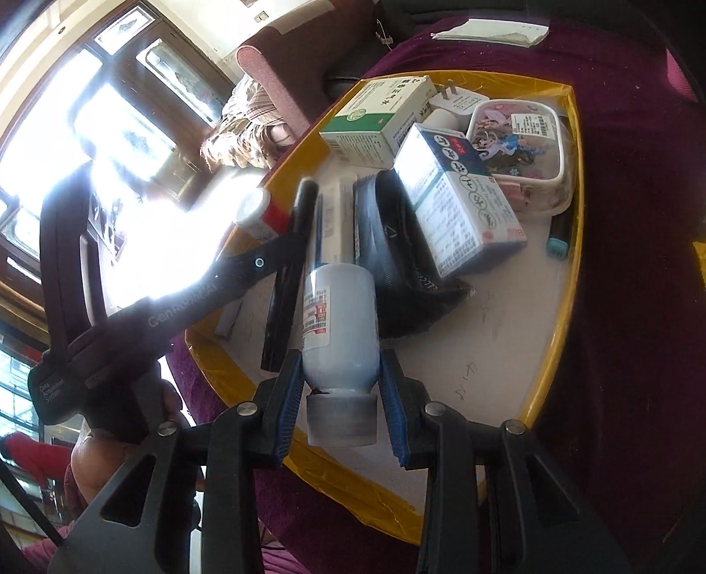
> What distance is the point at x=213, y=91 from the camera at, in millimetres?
2132 millimetres.
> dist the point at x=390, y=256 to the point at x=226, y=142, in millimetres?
2149 millimetres.
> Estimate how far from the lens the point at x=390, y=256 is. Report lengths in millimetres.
127 millimetres.
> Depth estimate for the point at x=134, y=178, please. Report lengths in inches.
80.0 inches.
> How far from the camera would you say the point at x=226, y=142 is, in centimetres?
172.9 centimetres.
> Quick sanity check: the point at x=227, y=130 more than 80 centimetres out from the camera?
Yes.
